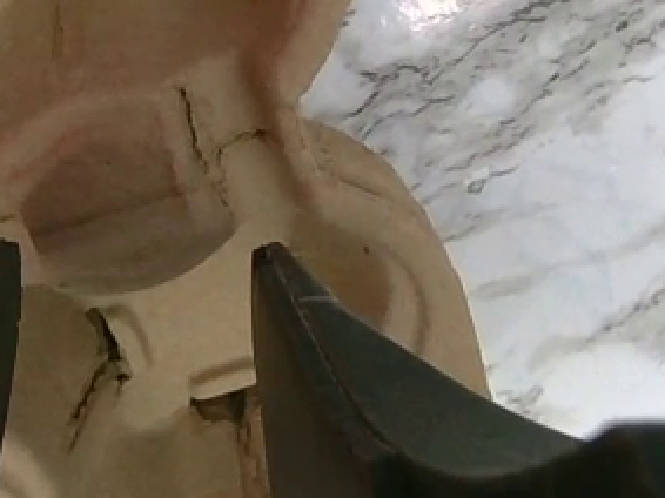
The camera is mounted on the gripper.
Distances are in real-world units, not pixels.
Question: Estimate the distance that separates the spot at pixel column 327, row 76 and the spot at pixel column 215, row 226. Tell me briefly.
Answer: Around 7.6 cm.

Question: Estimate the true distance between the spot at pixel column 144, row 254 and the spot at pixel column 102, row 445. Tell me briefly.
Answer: Close to 7.5 cm.

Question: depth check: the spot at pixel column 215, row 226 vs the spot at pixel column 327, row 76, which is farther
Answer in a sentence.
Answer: The spot at pixel column 327, row 76 lies farther out.

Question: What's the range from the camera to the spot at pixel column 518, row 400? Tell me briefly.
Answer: Looks like 27.9 cm.

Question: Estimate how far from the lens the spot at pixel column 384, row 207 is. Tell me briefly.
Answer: About 16.1 cm.

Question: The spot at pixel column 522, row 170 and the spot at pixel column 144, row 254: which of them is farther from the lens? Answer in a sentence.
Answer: It's the spot at pixel column 522, row 170.

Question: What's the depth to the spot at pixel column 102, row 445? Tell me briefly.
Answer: Depth: 21.2 cm.

